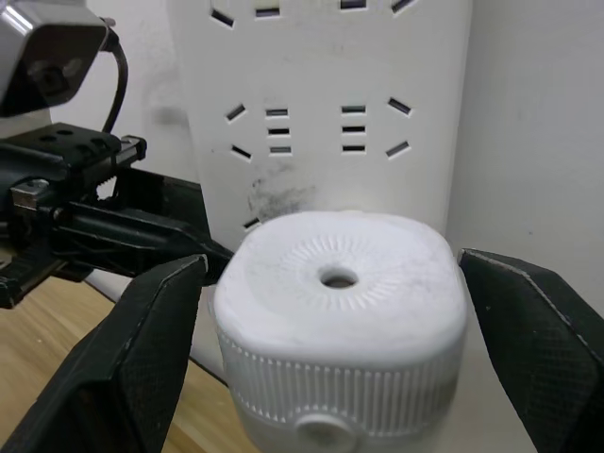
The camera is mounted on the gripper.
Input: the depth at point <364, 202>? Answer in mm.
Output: 118 mm, roughly.
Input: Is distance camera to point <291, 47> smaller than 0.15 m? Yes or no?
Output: yes
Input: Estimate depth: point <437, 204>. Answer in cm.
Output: Roughly 12 cm from the viewpoint.
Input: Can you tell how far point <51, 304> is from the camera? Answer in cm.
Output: I'd say 47 cm.
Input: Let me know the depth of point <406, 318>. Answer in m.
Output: About 0.07 m.
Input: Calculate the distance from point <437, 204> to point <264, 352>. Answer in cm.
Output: 8 cm
